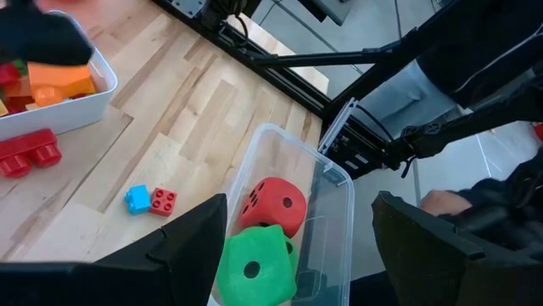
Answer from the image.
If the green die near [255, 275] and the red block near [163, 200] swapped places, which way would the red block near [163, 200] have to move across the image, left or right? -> Right.
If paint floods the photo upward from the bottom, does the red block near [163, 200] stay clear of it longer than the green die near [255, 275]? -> Yes.
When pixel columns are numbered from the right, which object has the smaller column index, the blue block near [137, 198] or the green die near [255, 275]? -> The green die.
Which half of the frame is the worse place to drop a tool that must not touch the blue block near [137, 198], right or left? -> Left.
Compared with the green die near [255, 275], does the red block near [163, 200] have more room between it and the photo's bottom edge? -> Yes.
